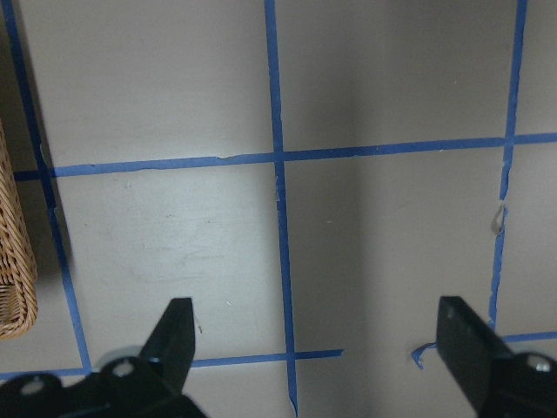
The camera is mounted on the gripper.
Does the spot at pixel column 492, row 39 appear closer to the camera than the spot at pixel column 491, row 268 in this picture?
Yes

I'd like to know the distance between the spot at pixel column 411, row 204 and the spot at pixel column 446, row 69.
13.8 centimetres

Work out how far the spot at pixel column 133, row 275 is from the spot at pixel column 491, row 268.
39.6 centimetres

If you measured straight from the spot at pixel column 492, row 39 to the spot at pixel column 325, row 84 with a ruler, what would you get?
16.5 centimetres

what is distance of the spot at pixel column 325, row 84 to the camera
39.5 centimetres

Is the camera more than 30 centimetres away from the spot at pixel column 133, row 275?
Yes

